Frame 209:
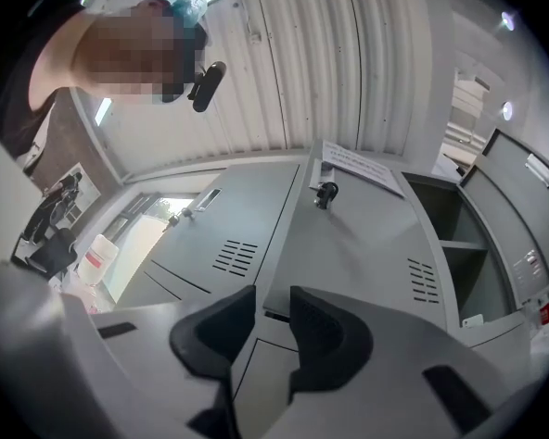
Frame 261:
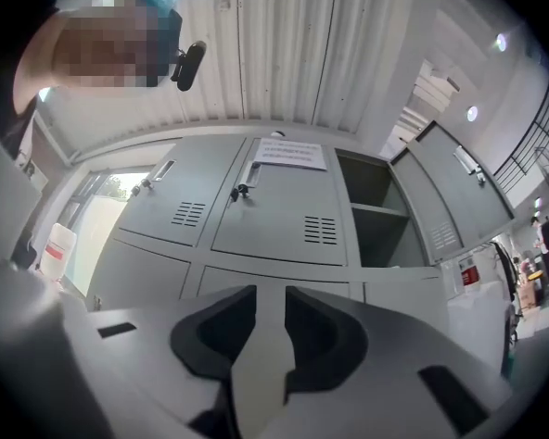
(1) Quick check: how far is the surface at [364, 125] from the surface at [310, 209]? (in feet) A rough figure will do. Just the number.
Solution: 5
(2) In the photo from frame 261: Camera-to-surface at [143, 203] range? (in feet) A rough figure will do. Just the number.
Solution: 1
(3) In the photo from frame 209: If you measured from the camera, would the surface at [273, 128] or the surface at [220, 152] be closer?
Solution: surface at [273, 128]
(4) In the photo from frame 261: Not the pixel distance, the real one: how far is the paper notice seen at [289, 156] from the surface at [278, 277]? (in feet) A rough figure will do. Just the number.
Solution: 1
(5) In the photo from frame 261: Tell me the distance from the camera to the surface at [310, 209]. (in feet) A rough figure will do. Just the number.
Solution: 1
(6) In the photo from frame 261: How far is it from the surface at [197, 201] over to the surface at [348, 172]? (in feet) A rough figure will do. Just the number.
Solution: 2
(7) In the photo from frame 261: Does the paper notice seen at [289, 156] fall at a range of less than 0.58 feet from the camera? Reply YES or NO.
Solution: NO
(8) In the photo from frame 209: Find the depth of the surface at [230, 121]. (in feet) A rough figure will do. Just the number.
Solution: 4
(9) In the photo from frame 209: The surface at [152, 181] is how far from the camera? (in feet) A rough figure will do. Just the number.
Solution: 7
